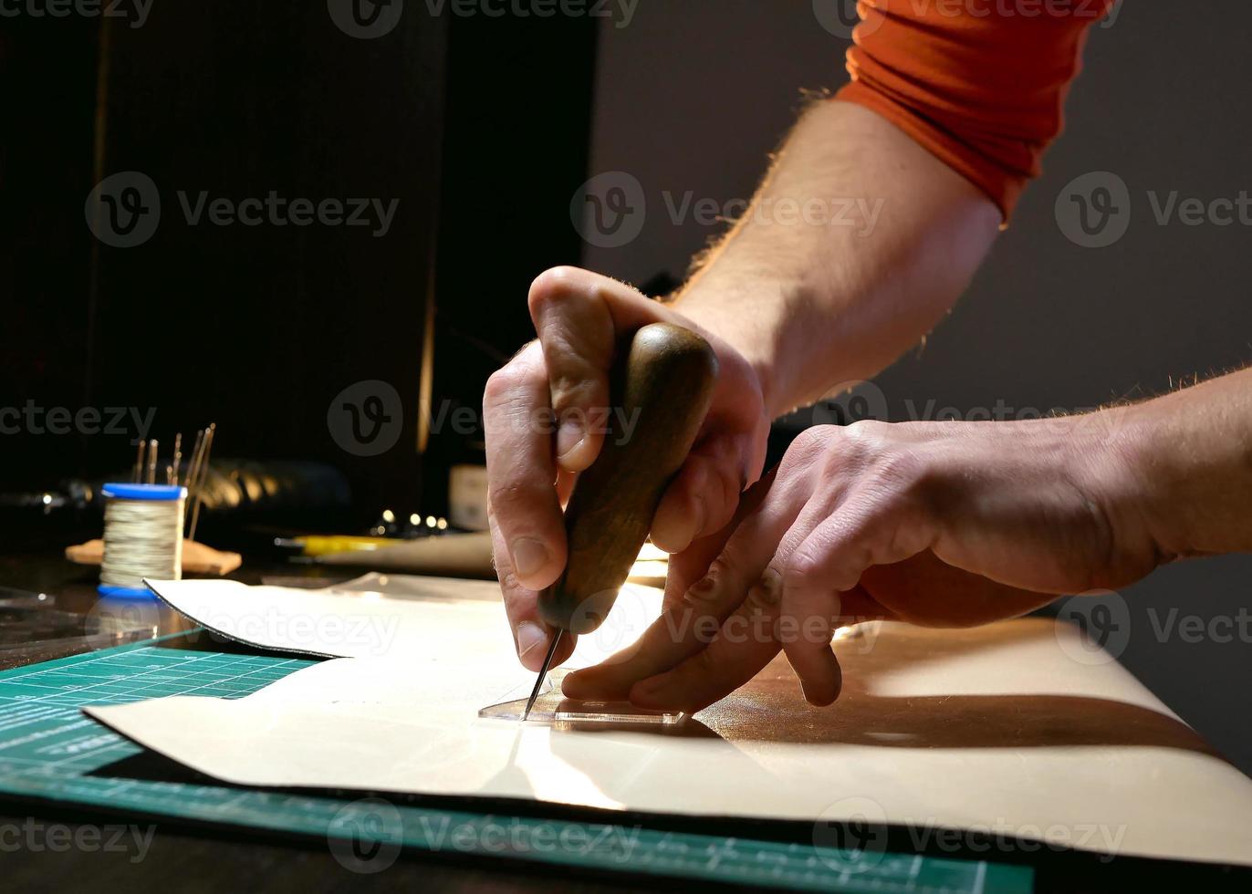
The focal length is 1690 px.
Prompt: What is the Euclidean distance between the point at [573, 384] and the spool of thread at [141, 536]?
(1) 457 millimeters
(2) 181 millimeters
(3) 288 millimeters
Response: 3

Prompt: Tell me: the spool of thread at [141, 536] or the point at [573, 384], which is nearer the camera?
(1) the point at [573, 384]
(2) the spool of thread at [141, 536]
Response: 1

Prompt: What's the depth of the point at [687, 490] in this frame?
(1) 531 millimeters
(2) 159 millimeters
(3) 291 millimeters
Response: 1

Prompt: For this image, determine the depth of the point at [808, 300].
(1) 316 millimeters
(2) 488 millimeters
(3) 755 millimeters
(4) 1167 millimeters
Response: 3

